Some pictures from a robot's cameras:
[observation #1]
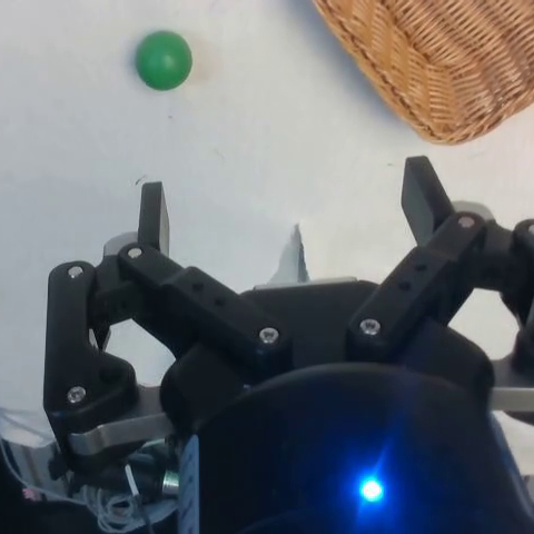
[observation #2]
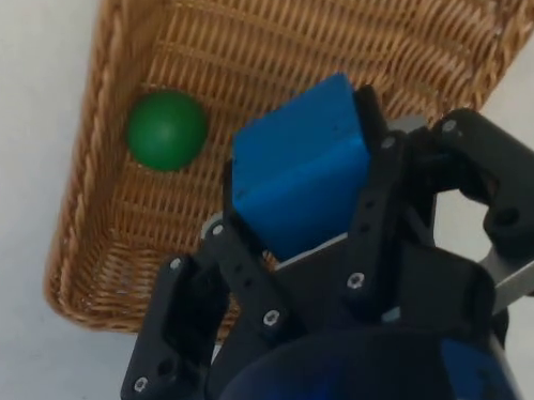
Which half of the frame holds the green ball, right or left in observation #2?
left

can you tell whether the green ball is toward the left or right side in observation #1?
left

